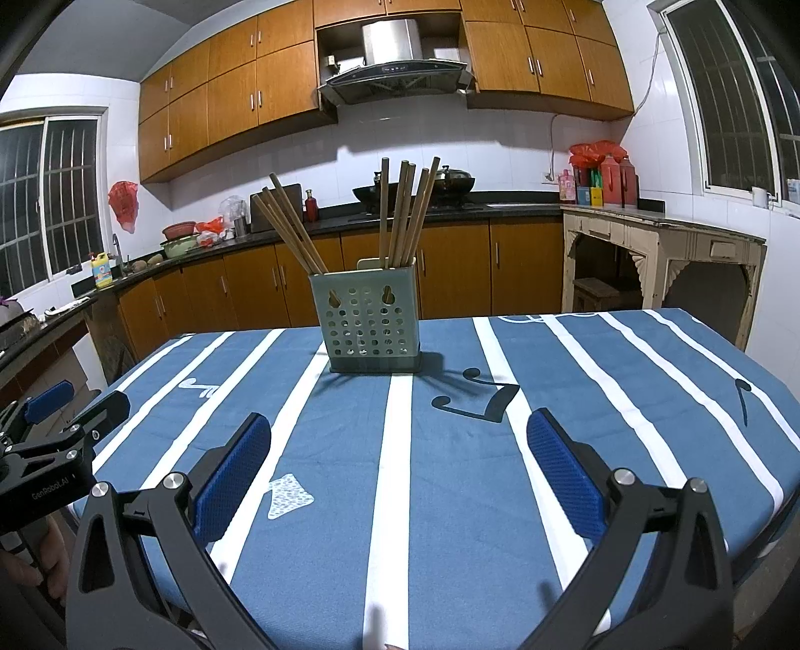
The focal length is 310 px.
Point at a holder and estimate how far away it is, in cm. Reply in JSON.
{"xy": [368, 305], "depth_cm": 38.4}
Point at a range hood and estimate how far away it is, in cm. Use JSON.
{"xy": [395, 71], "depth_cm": 127.5}
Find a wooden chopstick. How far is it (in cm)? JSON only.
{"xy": [290, 211], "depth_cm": 33.3}
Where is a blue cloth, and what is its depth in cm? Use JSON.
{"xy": [484, 583], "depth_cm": 14.6}
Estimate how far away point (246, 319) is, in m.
1.764
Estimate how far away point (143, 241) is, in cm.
178.9
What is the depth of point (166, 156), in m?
1.550
